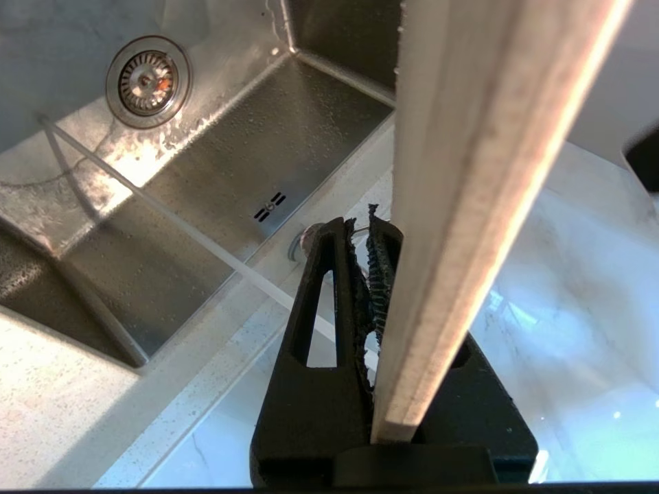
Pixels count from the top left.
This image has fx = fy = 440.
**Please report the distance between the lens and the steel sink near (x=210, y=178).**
Roughly 24.2in.

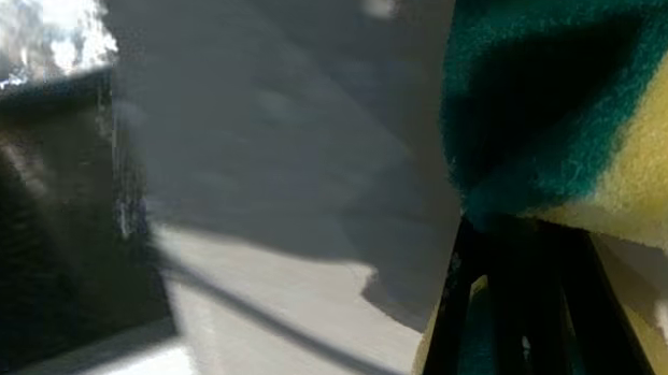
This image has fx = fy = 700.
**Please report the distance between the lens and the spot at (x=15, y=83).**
Roughly 14.7in.

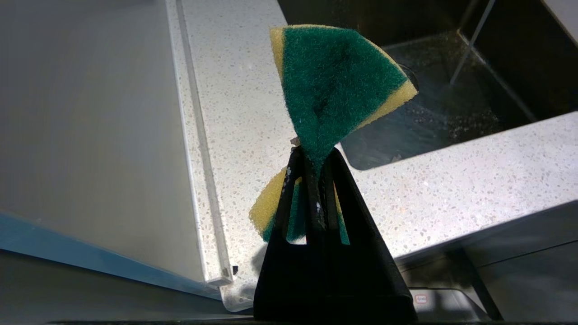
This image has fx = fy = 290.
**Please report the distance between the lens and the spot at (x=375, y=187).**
Roughly 12.8in.

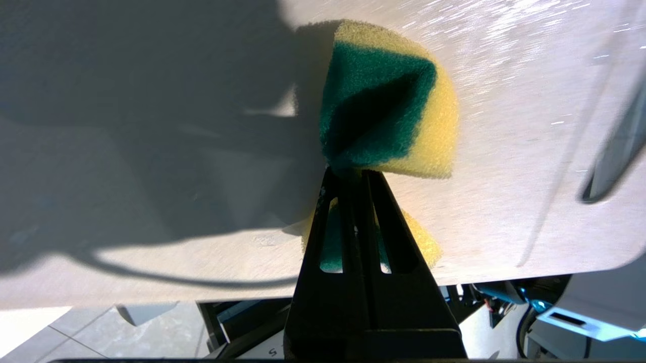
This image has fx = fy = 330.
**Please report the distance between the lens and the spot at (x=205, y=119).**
Roughly 5.2in.

